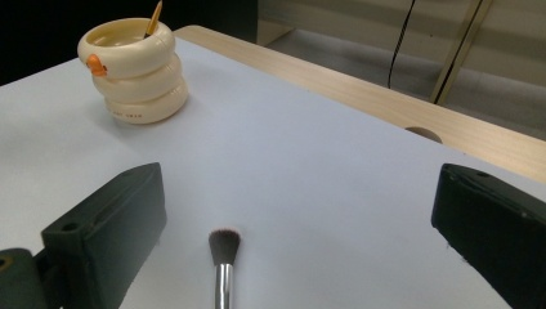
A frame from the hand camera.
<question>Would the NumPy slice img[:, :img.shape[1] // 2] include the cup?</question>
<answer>Yes</answer>
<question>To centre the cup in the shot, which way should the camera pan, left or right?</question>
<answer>Left</answer>
